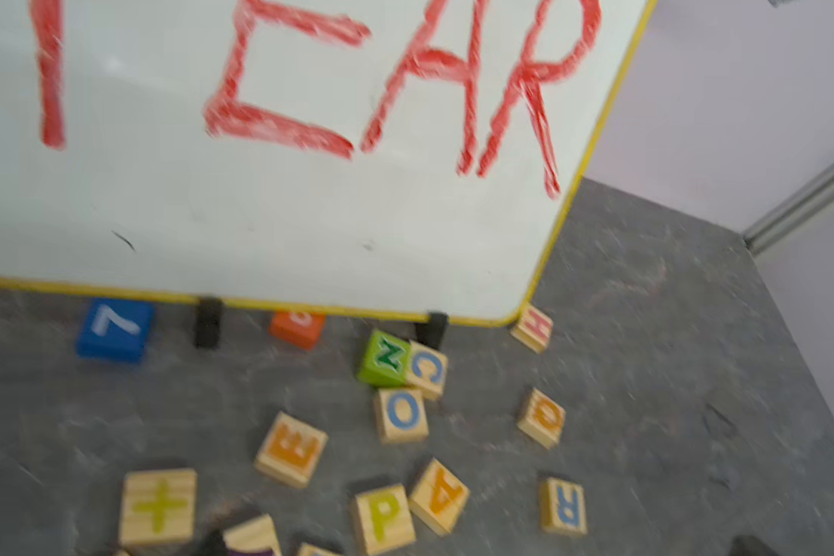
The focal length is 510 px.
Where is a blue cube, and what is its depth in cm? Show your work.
Pixel: (118, 320)
Edges: (111, 359), (118, 300)
Span in pixels = √((118 - 111)² + (359 - 300)²) = 59 px
True span ≈ 3.1 cm
Depth = focal length × true span / span in pixels = 510 × 3.1 / 59 = 26.8 cm
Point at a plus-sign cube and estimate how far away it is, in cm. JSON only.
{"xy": [159, 493], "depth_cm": 24.8}
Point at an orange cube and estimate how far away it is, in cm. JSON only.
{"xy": [294, 327], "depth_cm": 33.0}
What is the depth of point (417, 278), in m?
0.355
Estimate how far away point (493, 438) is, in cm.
37.4
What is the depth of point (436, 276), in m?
0.361
